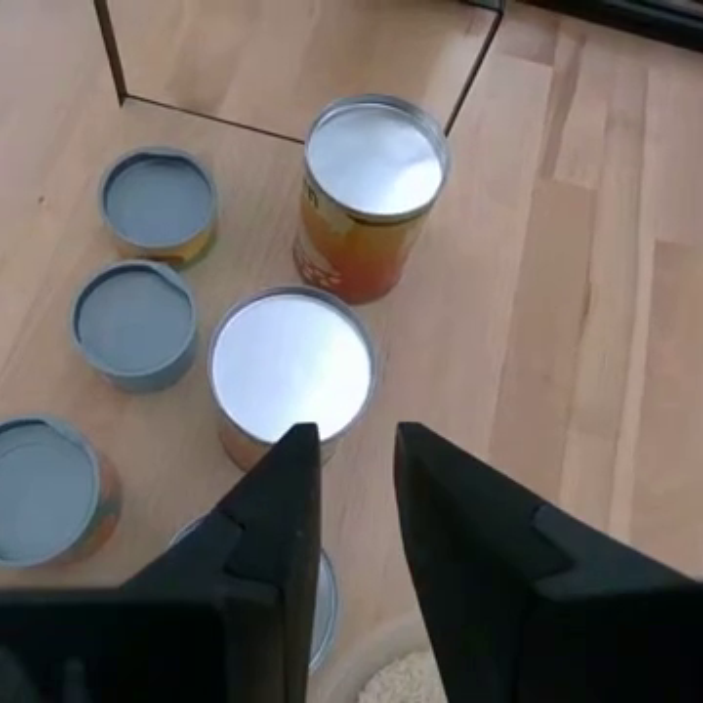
Centering the tool tip on the white-topped can seen at x=289, y=368 calls for a sideways translation of 0.019 meters to the left.
The remaining forward travel before the fingers are even with the white-topped can seen at x=289, y=368 is 0.139 meters.
